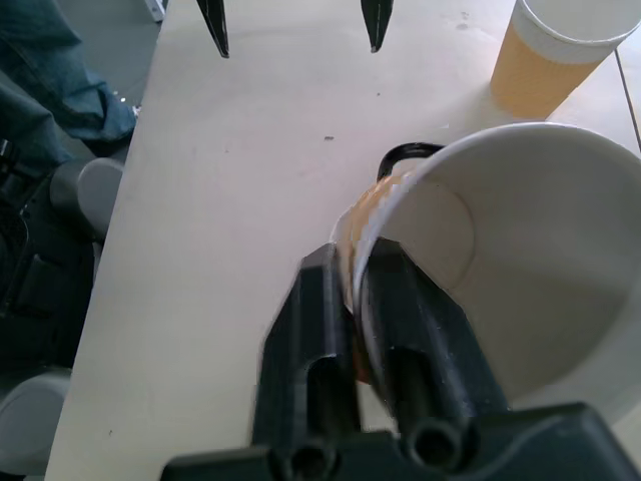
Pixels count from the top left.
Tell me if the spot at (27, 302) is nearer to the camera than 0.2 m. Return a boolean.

False

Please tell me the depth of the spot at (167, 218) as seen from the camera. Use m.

Roughly 0.272 m

